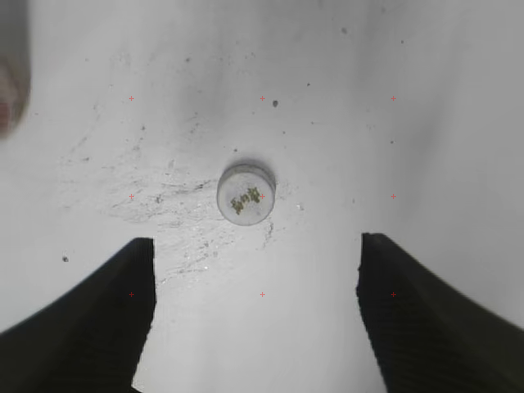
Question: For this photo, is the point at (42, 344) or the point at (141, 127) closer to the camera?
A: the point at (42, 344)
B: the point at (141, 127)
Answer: A

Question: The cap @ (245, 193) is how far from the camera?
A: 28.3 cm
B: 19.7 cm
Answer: B

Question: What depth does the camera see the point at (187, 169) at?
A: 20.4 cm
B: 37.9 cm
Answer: A

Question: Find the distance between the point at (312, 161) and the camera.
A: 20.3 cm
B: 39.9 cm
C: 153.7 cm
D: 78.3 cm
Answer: A

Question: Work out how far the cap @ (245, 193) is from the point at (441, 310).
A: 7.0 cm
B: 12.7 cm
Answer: B

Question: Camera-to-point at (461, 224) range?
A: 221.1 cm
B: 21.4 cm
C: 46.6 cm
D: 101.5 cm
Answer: B

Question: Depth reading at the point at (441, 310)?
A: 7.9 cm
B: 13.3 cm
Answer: A

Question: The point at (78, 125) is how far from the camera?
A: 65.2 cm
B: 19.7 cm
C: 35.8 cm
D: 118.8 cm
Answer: B

